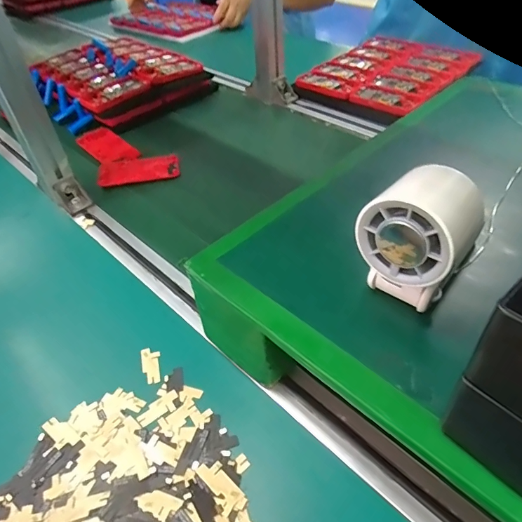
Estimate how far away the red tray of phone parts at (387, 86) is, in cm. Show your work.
Opposite edges: (294, 89), (481, 58)
True size: about 37.7 cm
Size in the image = sqrt((481 - 294)^2 + (89 - 58)^2) = 190 px
Focal length: about 420 px
Depth = focal length * true size / size in the image = 420 * 37.7 / 190 = 83.3 cm
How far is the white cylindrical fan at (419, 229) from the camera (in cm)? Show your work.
Opposite edges: (452, 167), (371, 289)
True size: about 9.8 cm
Size in the image = sqrt((452 - 371)^2 + (289 - 167)^2) = 146 px
Depth = focal length * true size / size in the image = 420 * 9.8 / 146 = 28.2 cm
